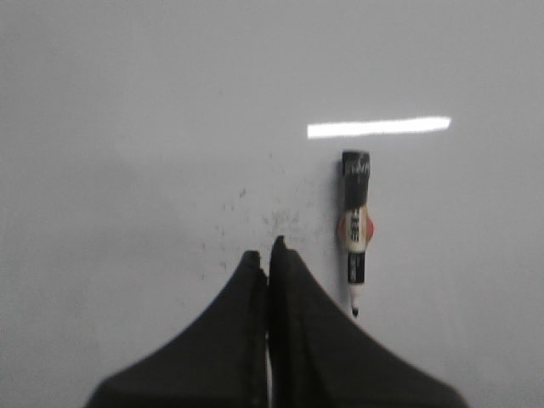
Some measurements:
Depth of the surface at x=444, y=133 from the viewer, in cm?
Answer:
That's 35.0 centimetres.
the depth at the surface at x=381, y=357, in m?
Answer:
Roughly 0.069 metres from the viewpoint.
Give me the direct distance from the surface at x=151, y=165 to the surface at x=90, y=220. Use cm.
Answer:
They're about 7.1 centimetres apart.
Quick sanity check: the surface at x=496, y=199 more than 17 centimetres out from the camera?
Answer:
yes
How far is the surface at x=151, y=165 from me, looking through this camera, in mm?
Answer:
Somewhere near 354 millimetres.
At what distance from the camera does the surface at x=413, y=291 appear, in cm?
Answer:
It's about 36.3 centimetres away.
